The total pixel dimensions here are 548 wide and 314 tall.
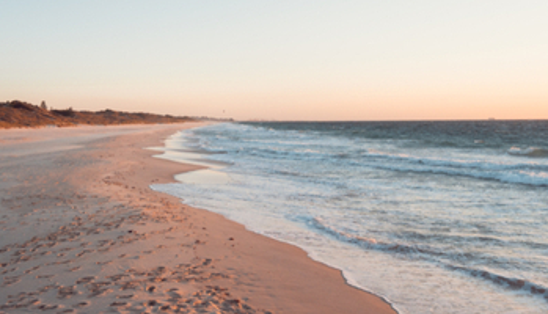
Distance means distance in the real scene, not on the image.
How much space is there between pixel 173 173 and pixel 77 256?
1282 centimetres

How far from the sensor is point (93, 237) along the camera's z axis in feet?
27.2

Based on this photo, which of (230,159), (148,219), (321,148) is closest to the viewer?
(148,219)

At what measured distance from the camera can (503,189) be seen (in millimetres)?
18123

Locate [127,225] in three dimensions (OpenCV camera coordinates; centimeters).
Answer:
(-303, 141, 948)

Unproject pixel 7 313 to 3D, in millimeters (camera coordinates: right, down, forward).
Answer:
(-2922, 1713, 4889)

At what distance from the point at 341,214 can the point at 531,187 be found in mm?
10214

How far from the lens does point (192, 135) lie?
65564 millimetres

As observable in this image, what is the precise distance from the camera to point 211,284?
21.6 feet

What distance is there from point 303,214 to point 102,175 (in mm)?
8661

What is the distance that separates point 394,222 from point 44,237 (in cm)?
761

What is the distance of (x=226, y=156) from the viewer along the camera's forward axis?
1210 inches

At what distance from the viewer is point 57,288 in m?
5.77

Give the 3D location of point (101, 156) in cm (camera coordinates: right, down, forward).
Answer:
(-952, -2, 2488)

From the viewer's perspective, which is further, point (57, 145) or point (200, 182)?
point (57, 145)

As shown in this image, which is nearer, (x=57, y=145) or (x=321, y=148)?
(x=57, y=145)

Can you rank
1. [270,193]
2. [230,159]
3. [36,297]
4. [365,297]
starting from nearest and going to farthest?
[36,297] < [365,297] < [270,193] < [230,159]

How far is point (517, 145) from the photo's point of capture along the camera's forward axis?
4972 centimetres

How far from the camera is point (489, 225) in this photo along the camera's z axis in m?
11.6

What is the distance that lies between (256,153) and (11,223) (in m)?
25.6

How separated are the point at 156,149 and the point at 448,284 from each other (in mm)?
28751

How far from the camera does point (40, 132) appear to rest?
5500cm

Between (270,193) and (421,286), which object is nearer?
(421,286)
